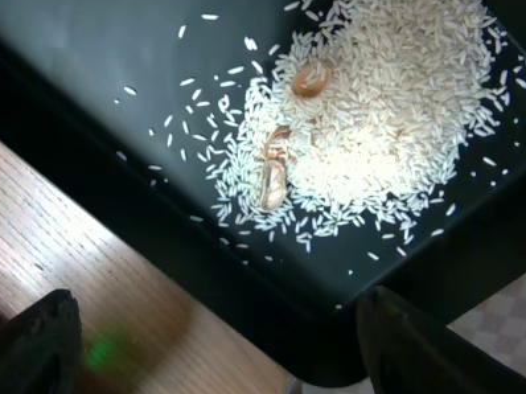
Shift needed to aim at the black tray located at (33, 54), excluding any forward motion?
left 0.087 m, then up 0.027 m
Advance the TCP 0.08 m along its approach direction: would it remain short of the black tray located at (33, 54)?
yes
